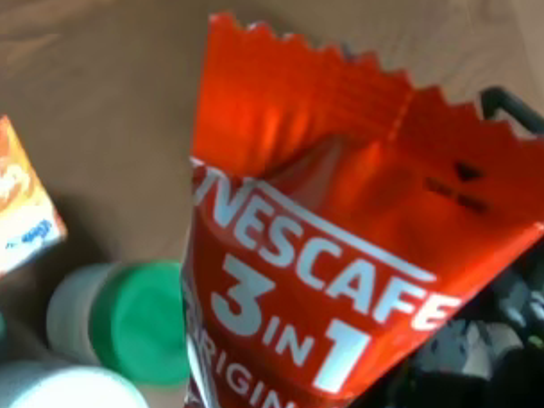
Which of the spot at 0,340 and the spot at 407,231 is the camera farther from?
the spot at 0,340
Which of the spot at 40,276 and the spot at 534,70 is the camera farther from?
the spot at 534,70
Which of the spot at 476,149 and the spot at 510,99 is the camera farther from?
the spot at 510,99
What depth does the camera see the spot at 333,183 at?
0.067 meters
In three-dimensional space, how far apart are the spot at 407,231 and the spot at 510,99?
0.349 meters
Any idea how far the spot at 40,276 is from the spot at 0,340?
0.043 meters
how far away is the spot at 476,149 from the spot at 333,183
0.016 meters
